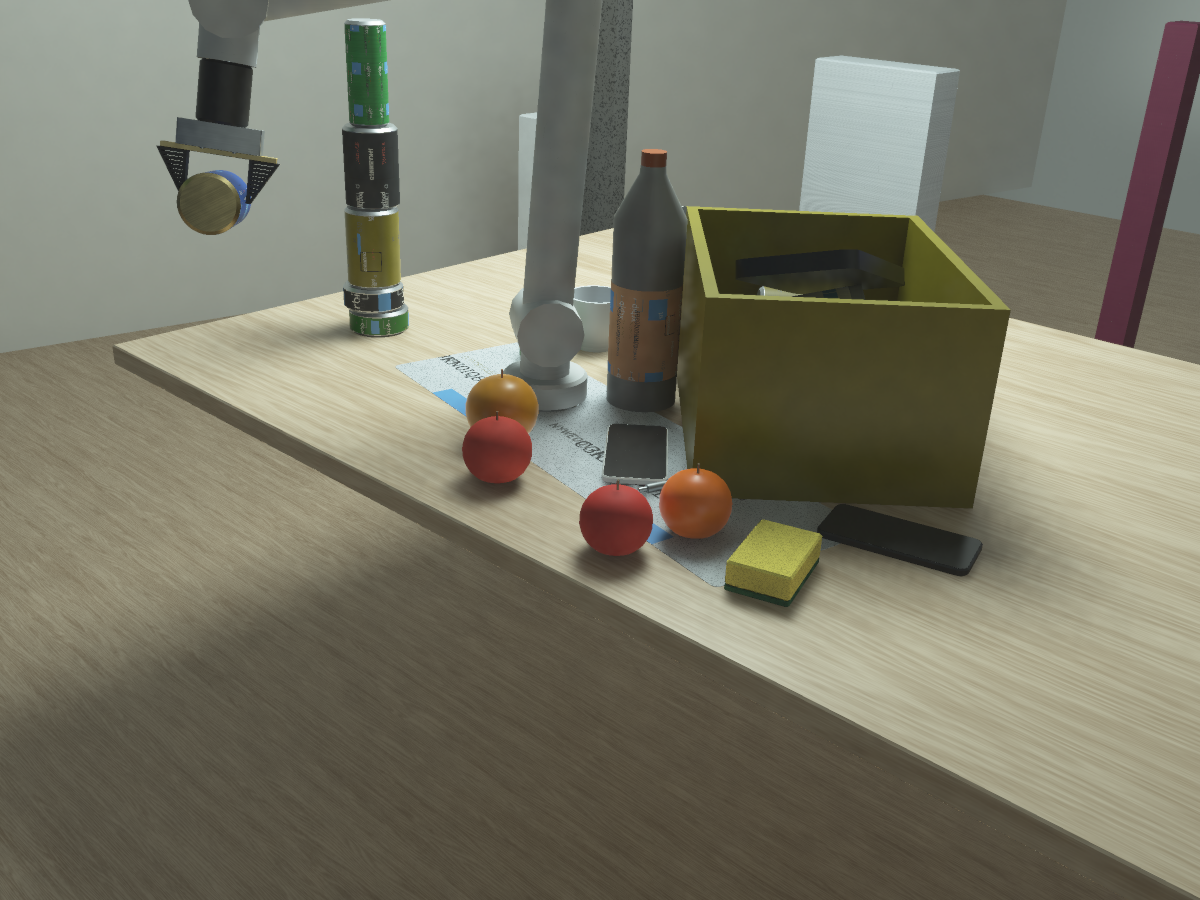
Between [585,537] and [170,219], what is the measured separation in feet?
8.841

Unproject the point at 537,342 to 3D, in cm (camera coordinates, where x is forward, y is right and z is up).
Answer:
(139.5, -7.5, 12.9)

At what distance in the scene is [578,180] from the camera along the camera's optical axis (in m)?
1.343

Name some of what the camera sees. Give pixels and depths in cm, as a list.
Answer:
- bottle (646, 291): 137.6 cm
- can (380, 323): 164.6 cm

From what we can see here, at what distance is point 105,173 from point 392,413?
7.384ft

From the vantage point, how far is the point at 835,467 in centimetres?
121.6

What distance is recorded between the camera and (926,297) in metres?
1.397

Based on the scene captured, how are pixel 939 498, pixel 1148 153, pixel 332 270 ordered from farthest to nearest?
pixel 332 270, pixel 1148 153, pixel 939 498

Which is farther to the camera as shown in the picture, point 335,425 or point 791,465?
point 335,425

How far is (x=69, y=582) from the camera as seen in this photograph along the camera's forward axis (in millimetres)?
2157

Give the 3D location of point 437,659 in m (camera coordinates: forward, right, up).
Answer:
(1.977, -0.277, -0.357)

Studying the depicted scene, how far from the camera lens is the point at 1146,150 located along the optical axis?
2.596m

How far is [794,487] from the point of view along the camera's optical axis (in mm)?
1226

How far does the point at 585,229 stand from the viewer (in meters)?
2.996

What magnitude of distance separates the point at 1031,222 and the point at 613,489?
461.9 cm

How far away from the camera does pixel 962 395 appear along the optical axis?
1179mm

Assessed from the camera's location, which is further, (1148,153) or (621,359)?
(1148,153)

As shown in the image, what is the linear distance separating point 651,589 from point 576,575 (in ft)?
0.236
